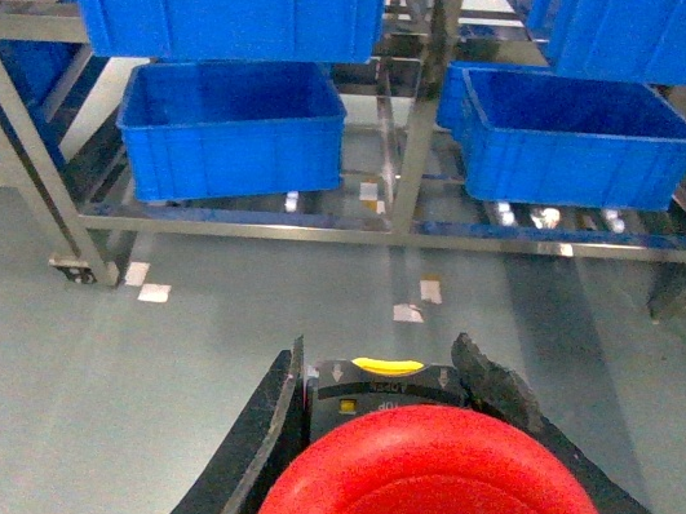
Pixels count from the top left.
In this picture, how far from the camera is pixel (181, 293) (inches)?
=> 48.1
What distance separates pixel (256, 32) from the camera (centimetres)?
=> 56.1
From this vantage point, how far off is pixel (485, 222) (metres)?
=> 1.400
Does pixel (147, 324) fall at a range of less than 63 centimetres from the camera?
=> no
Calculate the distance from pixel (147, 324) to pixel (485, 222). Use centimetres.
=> 88.2
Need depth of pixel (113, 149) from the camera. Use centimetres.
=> 118.9
